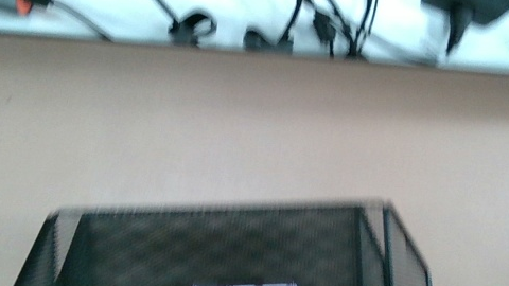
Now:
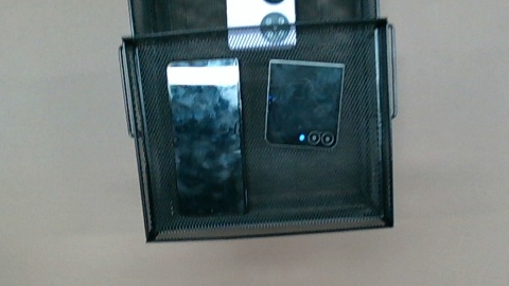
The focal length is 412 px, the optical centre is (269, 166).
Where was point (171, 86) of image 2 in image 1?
out of view
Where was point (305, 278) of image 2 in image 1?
out of view
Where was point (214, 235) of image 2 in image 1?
out of view
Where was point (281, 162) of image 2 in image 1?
out of view
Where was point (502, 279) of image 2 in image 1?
out of view
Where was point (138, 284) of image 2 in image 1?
out of view
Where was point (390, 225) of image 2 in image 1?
out of view
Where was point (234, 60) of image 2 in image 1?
out of view
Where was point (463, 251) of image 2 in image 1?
out of view
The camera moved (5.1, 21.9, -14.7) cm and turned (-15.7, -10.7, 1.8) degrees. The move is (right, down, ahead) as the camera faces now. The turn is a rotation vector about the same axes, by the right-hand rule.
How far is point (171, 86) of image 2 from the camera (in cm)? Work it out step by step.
Same point in image 1: out of view, so can't triangulate
Estimated depth: about 40.9 cm
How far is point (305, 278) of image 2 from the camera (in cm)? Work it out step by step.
Same point in image 1: out of view, so can't triangulate
Estimated depth: about 57.2 cm
